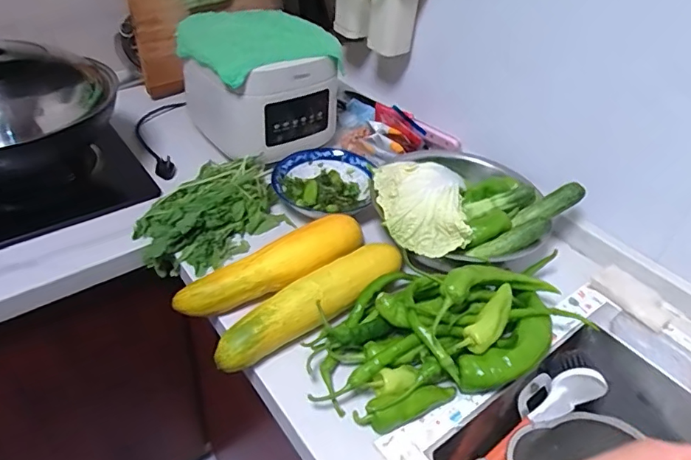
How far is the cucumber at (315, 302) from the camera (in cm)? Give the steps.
Edges: (213, 358), (398, 250)
Physical size: about 26.2 cm
Size in pixels = sqrt((398 - 213)^2 + (358 - 250)^2) = 214 px
Focal length: about 500 px
Depth = focal length * physical size / size in pixels = 500 * 26.2 / 214 = 61.2 cm
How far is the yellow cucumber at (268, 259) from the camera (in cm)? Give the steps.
Edges: (182, 313), (359, 223)
Physical size: about 25.6 cm
Size in pixels = sqrt((359 - 182)^2 + (313 - 223)^2) = 199 px
Depth = focal length * physical size / size in pixels = 500 * 25.6 / 199 = 64.3 cm
